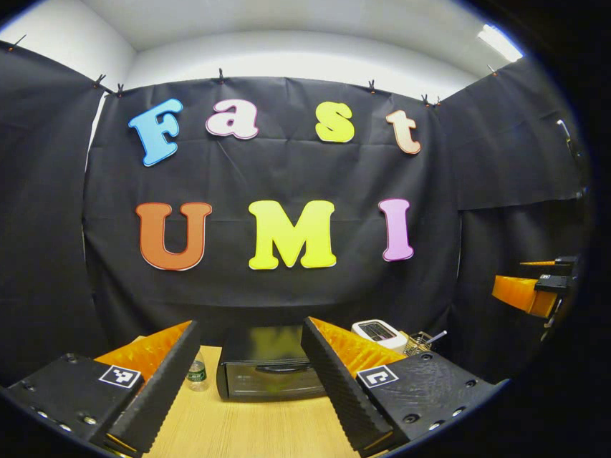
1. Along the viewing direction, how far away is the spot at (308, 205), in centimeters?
~87.8 centimeters
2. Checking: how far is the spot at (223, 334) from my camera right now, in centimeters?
~73.9 centimeters
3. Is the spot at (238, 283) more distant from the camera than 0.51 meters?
yes
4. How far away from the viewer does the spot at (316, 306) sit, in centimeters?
~82.8 centimeters
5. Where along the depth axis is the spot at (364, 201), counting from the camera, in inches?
~36.7 inches
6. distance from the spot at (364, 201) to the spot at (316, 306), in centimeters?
~51.2 centimeters
